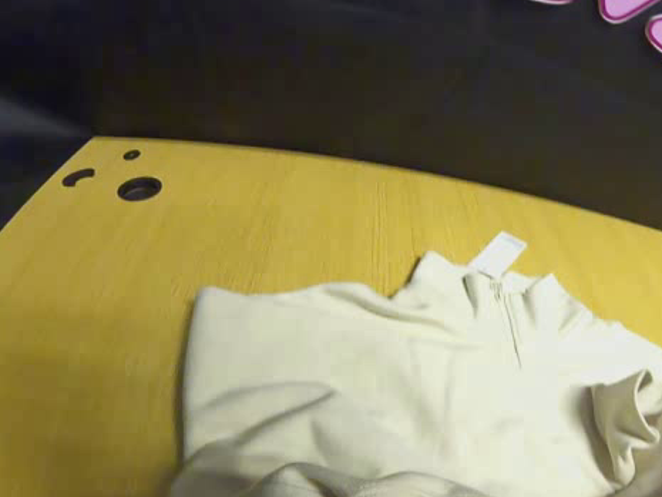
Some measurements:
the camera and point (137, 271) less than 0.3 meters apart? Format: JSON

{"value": false}

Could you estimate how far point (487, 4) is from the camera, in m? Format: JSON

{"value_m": 0.392}

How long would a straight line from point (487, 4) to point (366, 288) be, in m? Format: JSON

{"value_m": 0.356}

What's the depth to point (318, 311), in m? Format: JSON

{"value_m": 0.373}

